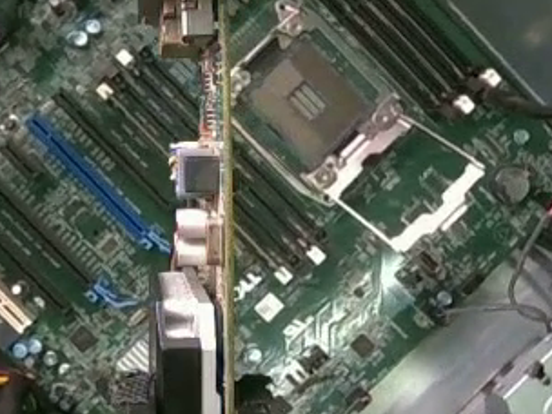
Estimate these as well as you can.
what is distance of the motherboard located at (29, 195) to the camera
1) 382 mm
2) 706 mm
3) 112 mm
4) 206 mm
1
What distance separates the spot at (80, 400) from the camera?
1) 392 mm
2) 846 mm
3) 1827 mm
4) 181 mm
1
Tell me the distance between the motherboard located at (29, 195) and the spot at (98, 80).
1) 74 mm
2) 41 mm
1
